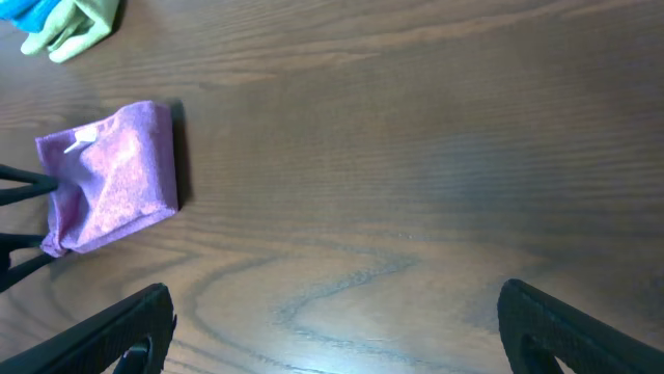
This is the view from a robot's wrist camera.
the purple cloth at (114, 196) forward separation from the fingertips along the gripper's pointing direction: 21.1 centimetres
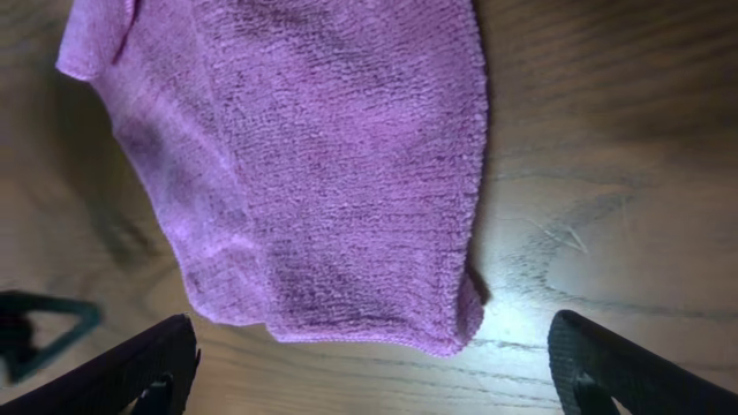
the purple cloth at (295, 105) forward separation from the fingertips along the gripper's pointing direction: 11.6 centimetres
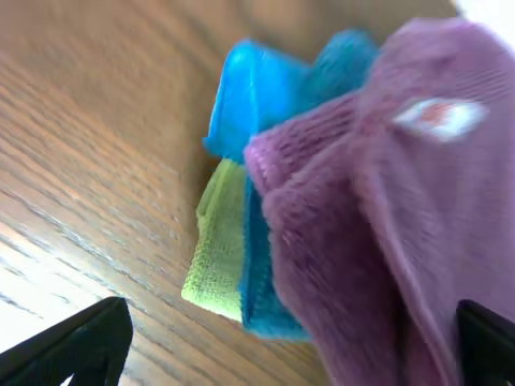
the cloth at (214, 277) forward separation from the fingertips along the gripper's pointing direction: 5.2 centimetres
